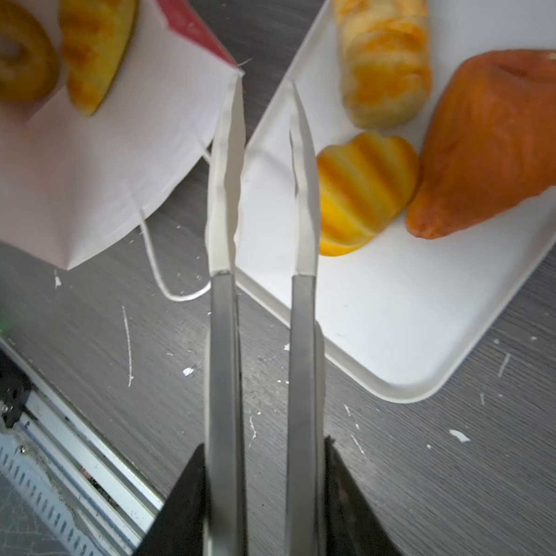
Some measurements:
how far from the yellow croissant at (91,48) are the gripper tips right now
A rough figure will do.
330 mm.
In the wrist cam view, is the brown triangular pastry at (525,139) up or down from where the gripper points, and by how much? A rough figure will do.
75 mm up.
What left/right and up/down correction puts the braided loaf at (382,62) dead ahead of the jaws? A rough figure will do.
77 mm to the right, then 115 mm up.
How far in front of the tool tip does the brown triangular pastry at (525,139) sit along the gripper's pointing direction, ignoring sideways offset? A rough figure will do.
125 mm.
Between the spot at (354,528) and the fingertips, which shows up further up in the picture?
The fingertips.
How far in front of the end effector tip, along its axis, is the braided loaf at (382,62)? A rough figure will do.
173 mm.
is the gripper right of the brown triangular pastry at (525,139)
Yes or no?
No.
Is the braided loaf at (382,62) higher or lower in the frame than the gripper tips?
Higher.
